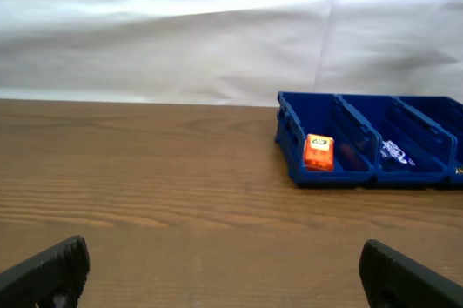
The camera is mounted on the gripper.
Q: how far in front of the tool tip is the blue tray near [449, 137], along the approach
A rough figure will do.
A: Around 28 centimetres
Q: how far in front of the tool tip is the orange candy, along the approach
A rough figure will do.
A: Around 29 centimetres
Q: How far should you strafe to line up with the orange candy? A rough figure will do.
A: 12 centimetres right
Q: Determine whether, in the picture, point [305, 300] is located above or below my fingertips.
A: Below
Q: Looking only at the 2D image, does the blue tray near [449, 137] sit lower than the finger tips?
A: No
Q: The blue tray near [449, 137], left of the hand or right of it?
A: Right
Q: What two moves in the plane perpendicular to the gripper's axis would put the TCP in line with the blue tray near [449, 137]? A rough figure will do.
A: 28 centimetres right / 7 centimetres down
